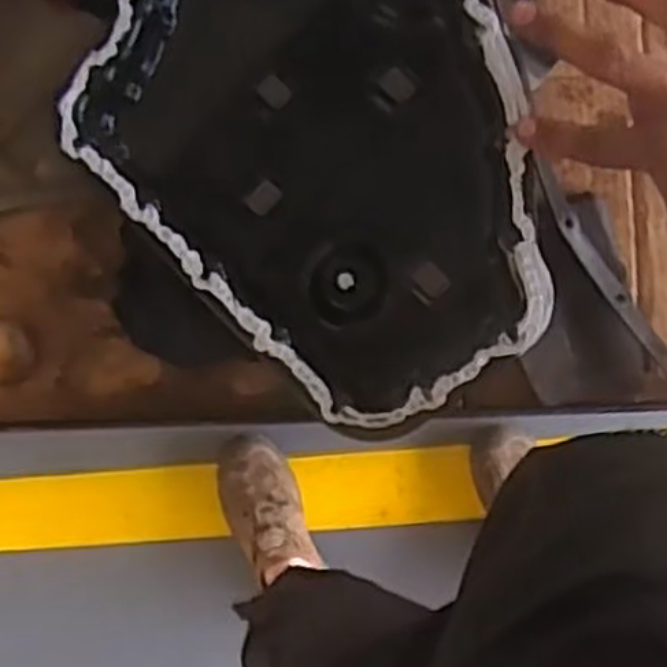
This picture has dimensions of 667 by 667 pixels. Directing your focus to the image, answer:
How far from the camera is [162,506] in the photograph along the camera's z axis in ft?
4.64

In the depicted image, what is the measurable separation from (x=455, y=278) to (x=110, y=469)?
977 mm

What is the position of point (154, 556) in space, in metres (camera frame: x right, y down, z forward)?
(-0.258, 0.322, 1.435)

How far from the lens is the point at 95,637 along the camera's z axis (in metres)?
1.44

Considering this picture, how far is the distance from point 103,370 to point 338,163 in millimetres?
193

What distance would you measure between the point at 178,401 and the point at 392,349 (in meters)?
0.14

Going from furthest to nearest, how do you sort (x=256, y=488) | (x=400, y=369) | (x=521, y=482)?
(x=256, y=488), (x=400, y=369), (x=521, y=482)

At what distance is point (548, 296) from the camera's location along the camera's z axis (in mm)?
512

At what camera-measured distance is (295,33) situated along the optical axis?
59.6 cm

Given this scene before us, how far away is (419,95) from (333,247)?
0.10m

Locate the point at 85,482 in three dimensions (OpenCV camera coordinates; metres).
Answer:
(-0.354, 0.213, 1.425)

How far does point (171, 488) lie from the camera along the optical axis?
1.41 m

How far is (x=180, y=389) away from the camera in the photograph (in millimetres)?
611

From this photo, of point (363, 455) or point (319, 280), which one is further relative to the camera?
point (363, 455)

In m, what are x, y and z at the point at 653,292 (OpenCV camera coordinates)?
(0.185, -0.024, 0.559)

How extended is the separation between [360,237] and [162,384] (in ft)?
0.50

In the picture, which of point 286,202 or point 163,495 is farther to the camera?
point 163,495

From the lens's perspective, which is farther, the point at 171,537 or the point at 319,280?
the point at 171,537

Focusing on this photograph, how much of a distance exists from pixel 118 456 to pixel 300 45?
3.094 feet

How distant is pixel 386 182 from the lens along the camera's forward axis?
577 millimetres

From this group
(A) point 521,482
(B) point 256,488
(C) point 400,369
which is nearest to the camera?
(A) point 521,482

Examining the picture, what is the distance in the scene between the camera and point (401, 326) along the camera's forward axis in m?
0.57

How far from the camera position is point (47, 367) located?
0.62m
